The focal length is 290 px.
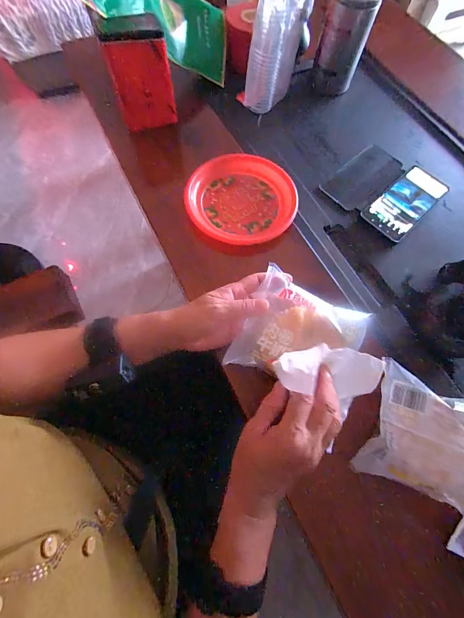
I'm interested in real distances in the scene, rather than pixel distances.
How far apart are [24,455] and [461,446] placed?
0.407 m

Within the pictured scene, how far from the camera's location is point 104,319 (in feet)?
1.127

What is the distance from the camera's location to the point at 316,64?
58.7 centimetres

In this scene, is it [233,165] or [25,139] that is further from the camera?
[25,139]

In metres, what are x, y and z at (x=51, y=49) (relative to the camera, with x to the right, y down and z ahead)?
(-0.848, -1.227, 1.350)

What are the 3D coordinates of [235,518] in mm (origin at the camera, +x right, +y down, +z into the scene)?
(3, 197, 278)

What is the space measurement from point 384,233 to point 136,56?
18.34 inches

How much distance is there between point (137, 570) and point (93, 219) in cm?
135.7

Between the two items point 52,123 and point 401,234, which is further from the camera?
point 52,123

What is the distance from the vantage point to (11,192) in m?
1.421

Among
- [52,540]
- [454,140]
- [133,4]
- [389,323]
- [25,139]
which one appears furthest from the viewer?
[25,139]

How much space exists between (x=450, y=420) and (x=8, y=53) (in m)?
2.100

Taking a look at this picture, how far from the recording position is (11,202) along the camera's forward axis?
1401mm

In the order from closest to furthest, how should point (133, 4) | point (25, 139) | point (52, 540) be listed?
point (52, 540)
point (133, 4)
point (25, 139)

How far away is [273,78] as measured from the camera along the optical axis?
518 mm

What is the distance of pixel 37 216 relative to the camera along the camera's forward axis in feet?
4.517

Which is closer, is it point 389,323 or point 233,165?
point 389,323

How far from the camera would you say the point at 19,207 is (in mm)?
1390

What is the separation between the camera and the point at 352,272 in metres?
0.438

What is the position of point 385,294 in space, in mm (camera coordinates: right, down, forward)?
(230, -23, 427)

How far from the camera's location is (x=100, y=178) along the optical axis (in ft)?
4.554

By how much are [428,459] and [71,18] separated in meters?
1.971

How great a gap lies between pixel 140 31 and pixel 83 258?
0.977 meters
